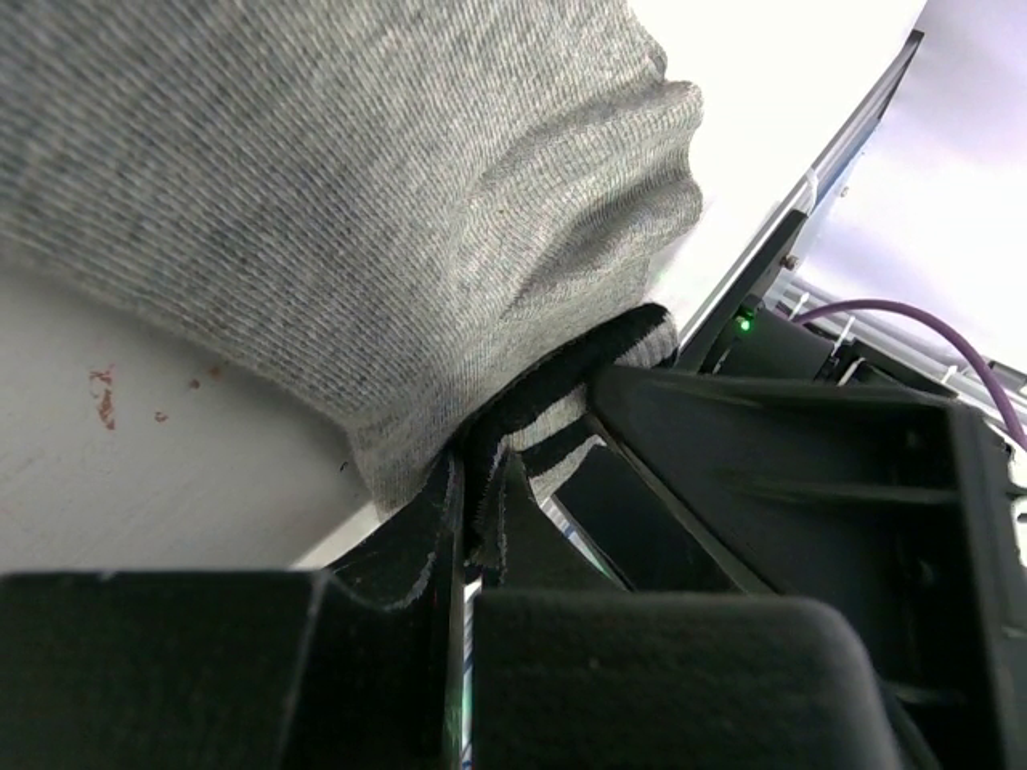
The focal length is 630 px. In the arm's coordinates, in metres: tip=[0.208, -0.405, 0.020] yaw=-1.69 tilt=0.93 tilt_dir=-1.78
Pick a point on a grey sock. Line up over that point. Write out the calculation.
Grey sock: pixel (379, 201)
Spot straight below the gripper: (486, 463)
Error right in the image ≈ -0.012 m
Error up in the image ≈ 0.080 m
Image right, in the arm's axes = (cos(yaw), sin(yaw)) = (cos(-1.69), sin(-1.69)) = (-0.119, -0.993)
Image up, in the arm's axes = (-sin(yaw), cos(yaw)) = (0.993, -0.119)
Move = error right × image right + error up × image up = -0.012 × (-0.119, -0.993) + 0.080 × (0.993, -0.119) = (0.081, 0.002) m
New position = tip + move = (0.208, -0.405) + (0.081, 0.002) = (0.289, -0.403) m
Distance to move = √(0.081² + 0.002²) = 0.081 m
Lined up before moving (within 0.02 m)? 0.081 ≥ 0.02, so no
